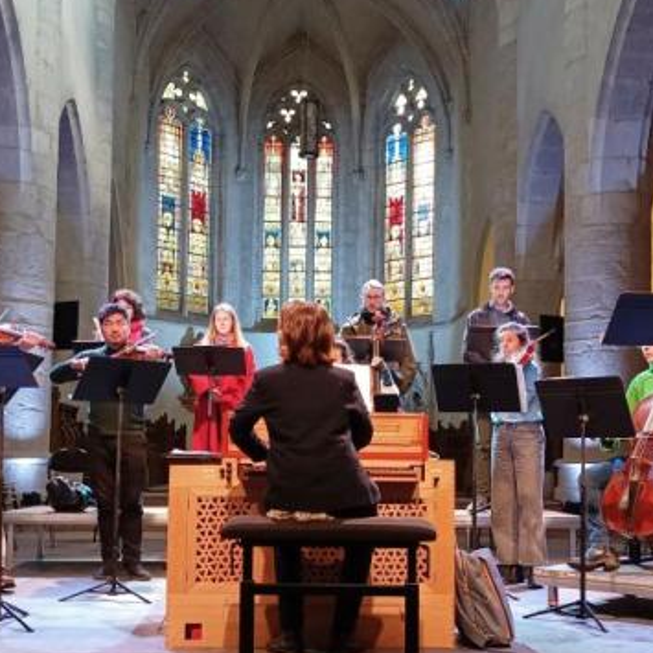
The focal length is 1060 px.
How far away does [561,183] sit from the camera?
56.7 ft

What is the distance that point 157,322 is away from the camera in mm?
24951

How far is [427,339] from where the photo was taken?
24.8 meters

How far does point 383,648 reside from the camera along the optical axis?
16.9 ft

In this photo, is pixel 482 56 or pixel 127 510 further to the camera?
pixel 482 56

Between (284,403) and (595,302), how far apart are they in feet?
30.7

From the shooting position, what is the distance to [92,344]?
7332 millimetres

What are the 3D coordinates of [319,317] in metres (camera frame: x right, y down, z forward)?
(-0.03, -0.04, 4.72)

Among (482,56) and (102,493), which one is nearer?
(102,493)

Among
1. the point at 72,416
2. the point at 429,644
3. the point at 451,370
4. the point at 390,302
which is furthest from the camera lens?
the point at 390,302

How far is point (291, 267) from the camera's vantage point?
2694 centimetres

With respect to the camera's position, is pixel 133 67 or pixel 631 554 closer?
pixel 631 554

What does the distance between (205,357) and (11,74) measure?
789 cm

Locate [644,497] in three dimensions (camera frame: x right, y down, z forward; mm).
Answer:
(1758, 945, 5825)

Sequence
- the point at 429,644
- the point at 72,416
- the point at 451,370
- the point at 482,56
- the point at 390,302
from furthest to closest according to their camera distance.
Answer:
the point at 390,302, the point at 482,56, the point at 72,416, the point at 451,370, the point at 429,644

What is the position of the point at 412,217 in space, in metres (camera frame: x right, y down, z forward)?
(2.10, -2.62, 26.07)

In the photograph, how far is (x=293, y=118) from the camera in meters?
27.5

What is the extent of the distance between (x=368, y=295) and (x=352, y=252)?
63.9ft

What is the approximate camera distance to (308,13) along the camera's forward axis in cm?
2700

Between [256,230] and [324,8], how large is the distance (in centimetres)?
565

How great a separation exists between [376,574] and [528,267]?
1226cm

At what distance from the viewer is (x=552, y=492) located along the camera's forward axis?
50.2ft

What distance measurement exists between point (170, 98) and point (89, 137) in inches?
349
